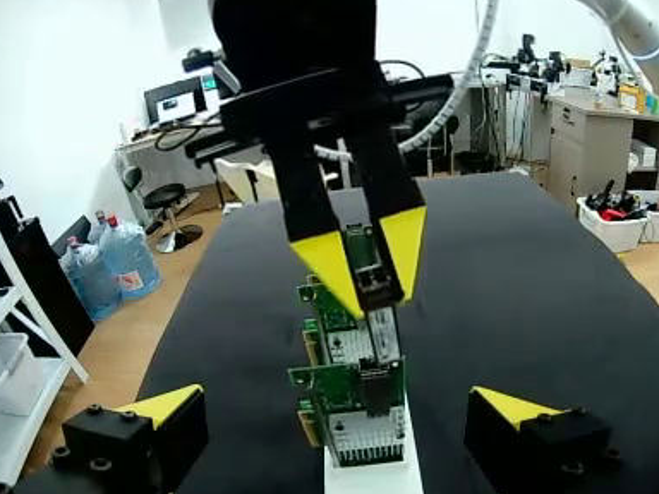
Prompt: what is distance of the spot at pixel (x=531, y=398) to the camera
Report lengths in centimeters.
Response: It's 29 cm away.

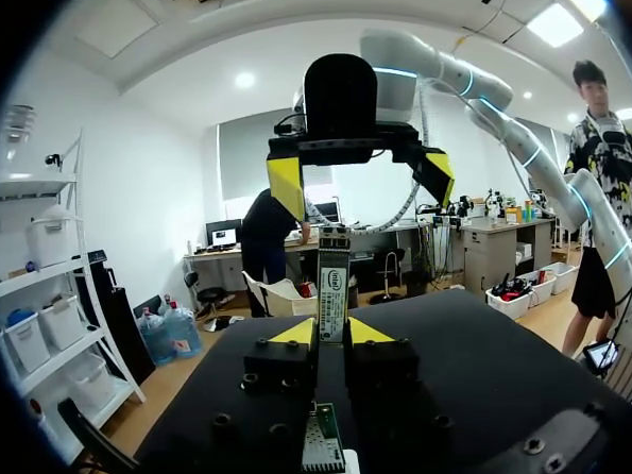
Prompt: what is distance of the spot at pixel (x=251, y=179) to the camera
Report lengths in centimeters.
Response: It's 302 cm away.

